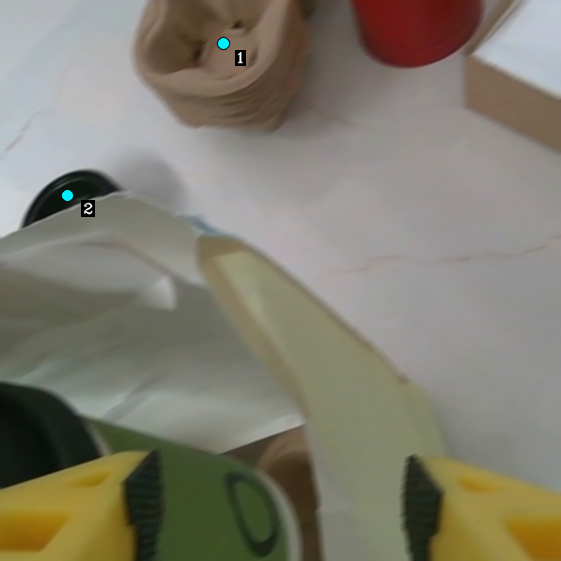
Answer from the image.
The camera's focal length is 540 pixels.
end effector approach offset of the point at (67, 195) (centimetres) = 32.9
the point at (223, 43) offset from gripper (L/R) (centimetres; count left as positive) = 4.2
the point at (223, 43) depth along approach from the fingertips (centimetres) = 36.1
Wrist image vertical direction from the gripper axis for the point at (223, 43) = up
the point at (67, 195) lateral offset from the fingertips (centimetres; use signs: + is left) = 16.5
